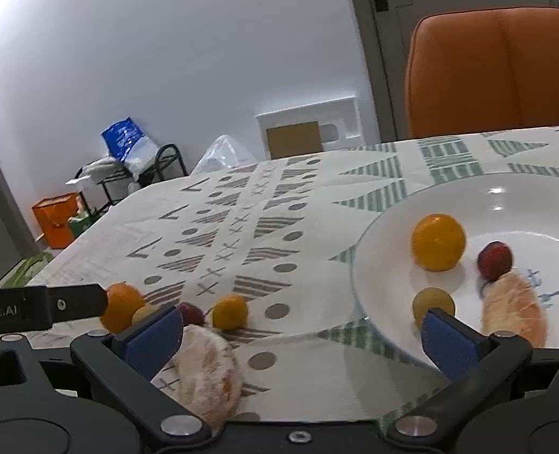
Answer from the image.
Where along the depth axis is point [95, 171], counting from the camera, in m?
1.971 m
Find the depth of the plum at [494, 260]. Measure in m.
0.229 m
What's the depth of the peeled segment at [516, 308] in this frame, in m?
0.188 m
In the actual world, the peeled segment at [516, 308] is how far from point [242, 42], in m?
1.720 m
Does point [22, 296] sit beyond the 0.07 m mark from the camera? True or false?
True
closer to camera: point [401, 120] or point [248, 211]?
Point [248, 211]
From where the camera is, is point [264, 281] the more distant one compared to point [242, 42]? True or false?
False
